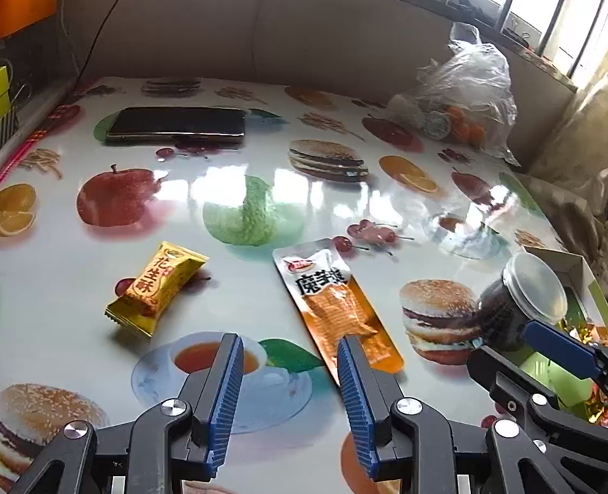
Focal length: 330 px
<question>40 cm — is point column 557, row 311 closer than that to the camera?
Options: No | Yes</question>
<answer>Yes</answer>
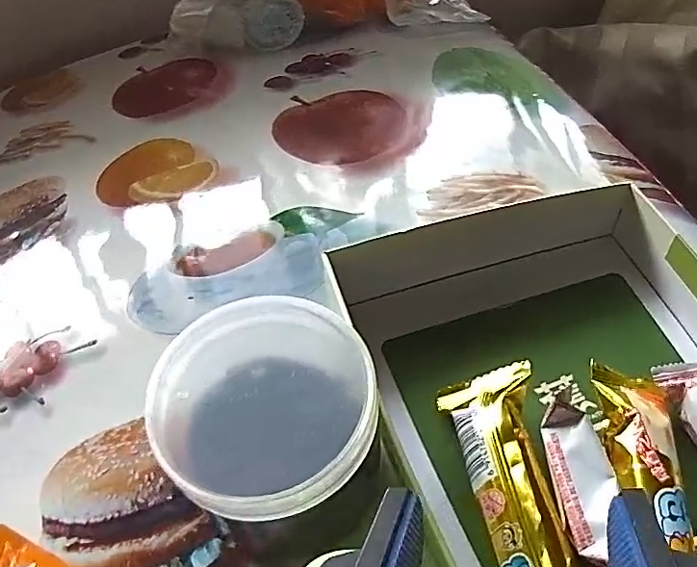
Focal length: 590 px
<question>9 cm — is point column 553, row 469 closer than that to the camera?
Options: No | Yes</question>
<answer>No</answer>
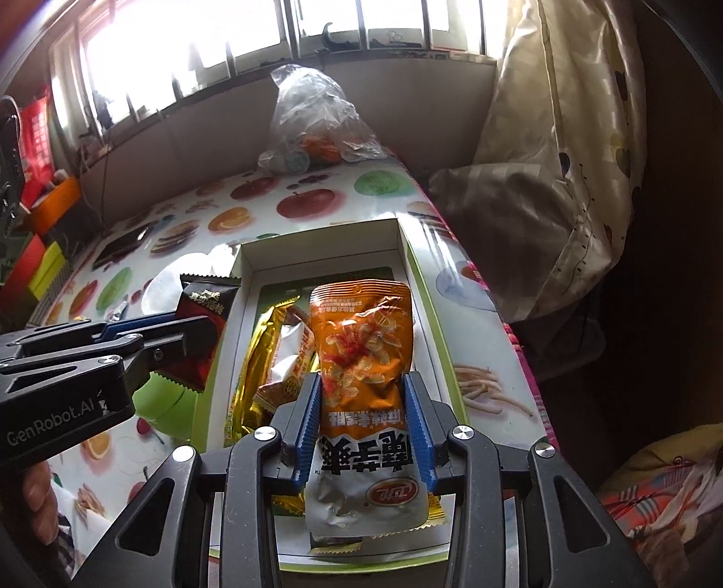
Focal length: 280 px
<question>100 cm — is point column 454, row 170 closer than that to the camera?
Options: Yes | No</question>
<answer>Yes</answer>
